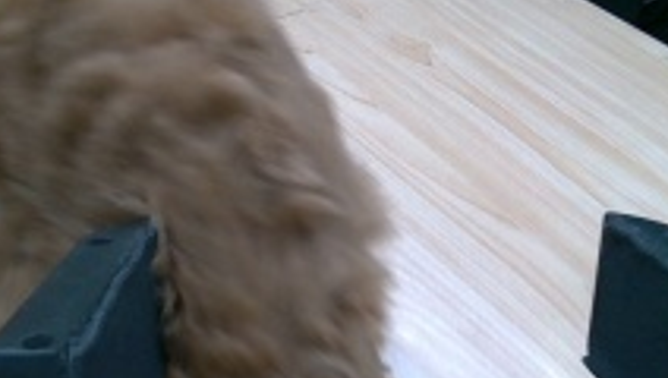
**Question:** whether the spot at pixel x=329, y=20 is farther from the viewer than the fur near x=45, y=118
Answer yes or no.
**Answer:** Yes.

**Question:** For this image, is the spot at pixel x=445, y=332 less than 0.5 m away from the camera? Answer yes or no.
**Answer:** Yes.

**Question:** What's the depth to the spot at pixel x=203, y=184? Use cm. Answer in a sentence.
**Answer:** The distance between the lens and the spot at pixel x=203, y=184 is 9.7 cm.

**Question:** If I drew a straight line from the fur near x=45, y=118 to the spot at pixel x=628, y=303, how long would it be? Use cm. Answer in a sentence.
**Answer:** In the real scene, the fur near x=45, y=118 and the spot at pixel x=628, y=303 are separated by 8.5 cm, point to point.

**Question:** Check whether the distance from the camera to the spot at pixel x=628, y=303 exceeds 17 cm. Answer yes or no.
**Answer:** No.

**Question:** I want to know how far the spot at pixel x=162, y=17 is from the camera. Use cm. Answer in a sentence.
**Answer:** The camera sees the spot at pixel x=162, y=17 at a depth of 10.1 cm.

